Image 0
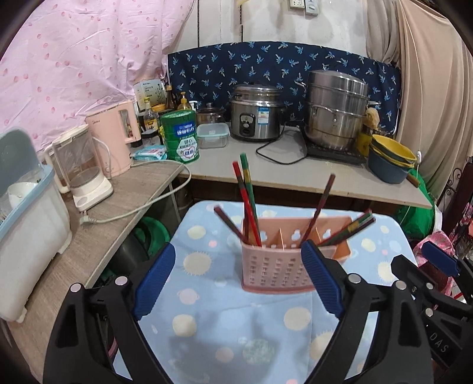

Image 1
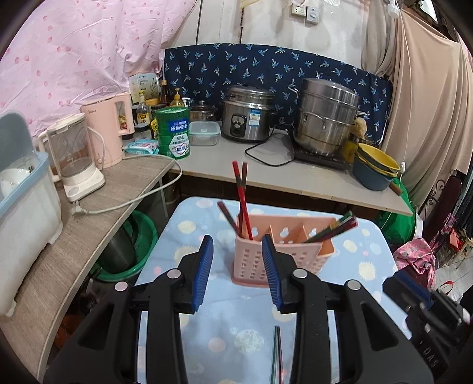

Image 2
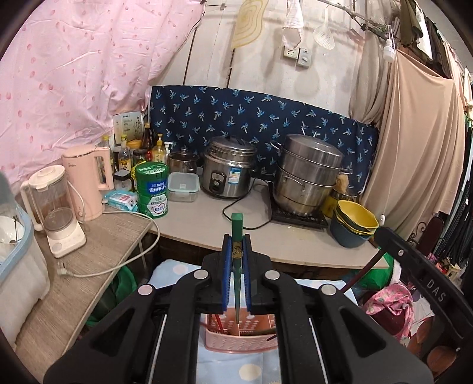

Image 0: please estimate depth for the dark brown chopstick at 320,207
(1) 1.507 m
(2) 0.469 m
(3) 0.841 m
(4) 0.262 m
4
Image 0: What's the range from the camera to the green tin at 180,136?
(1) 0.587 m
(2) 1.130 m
1
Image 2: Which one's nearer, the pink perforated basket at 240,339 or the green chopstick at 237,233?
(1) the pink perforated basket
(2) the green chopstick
2
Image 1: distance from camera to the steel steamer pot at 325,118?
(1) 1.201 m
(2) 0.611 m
2
